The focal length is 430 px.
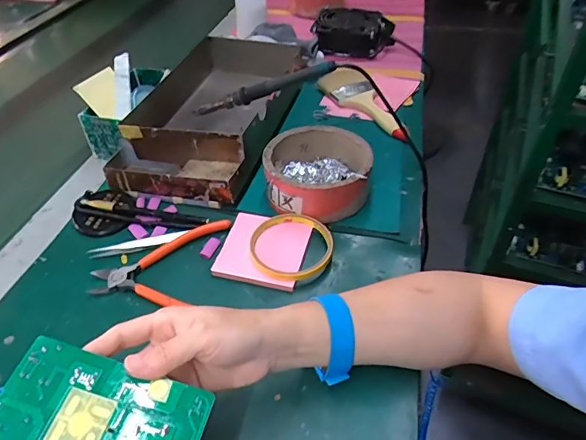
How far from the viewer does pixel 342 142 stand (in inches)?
20.52

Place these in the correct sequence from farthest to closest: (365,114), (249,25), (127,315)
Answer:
(249,25) → (365,114) → (127,315)

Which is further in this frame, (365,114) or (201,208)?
(365,114)

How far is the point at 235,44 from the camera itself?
0.685 m

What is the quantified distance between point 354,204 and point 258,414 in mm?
236

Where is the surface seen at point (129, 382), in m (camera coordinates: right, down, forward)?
(-0.097, 0.096, 0.256)

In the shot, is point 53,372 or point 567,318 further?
point 567,318

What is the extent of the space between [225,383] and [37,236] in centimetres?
31.0

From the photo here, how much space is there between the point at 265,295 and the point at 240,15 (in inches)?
23.18

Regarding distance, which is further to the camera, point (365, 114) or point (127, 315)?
point (365, 114)

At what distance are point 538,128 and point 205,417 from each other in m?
0.792

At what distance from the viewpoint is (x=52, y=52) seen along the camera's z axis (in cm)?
115.1

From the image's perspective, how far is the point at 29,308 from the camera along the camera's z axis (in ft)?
1.343

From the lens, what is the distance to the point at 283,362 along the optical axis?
0.303 metres

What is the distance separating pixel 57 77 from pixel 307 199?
1.963 ft

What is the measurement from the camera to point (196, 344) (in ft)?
0.862

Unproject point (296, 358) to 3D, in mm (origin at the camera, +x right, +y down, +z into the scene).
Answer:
(2, 99, 308)

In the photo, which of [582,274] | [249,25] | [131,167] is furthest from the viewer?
[249,25]

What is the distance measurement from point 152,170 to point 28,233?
15.4 cm

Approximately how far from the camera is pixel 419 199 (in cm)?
51.1

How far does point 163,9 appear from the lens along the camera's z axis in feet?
4.203

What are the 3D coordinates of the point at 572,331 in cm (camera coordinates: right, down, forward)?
(18.0, 7.2, 27.8)

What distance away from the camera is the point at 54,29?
1125 mm
